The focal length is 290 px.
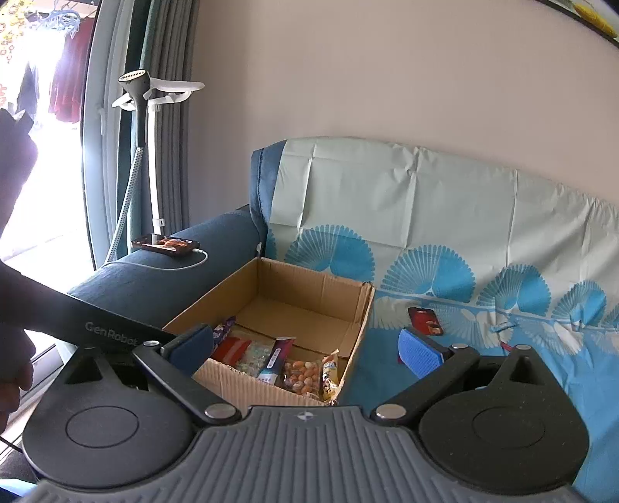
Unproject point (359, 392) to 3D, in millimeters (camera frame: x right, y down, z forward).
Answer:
(98, 246, 490)

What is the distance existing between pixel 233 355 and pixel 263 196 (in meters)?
0.53

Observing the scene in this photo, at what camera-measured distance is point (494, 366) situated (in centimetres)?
7.5

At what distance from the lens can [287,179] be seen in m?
0.85

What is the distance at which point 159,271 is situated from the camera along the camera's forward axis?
1.686ft

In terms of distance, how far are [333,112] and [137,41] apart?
2.647 feet

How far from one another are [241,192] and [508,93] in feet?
3.54

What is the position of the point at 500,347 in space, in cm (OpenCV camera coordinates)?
(49.0, 22.3, 59.0)

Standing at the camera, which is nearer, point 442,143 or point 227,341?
point 227,341

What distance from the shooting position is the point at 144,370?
2.86 inches

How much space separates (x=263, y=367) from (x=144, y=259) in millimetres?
330

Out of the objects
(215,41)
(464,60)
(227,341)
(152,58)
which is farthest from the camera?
(215,41)

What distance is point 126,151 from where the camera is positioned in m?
0.86

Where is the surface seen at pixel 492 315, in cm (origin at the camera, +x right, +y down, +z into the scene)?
(53.0, 16.0, 69.4)

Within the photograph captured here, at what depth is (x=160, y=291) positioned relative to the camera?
0.49 m

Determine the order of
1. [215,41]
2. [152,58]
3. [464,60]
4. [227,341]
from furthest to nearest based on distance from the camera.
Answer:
[215,41] > [152,58] > [464,60] > [227,341]

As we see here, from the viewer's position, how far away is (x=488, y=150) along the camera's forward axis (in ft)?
2.54

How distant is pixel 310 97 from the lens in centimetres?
90.6

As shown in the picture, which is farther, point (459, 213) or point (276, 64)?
point (276, 64)

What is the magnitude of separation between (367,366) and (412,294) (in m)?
0.31

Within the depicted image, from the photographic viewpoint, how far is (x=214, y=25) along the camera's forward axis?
0.89 metres

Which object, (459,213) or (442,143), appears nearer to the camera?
(459,213)

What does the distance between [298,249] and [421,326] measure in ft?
1.38
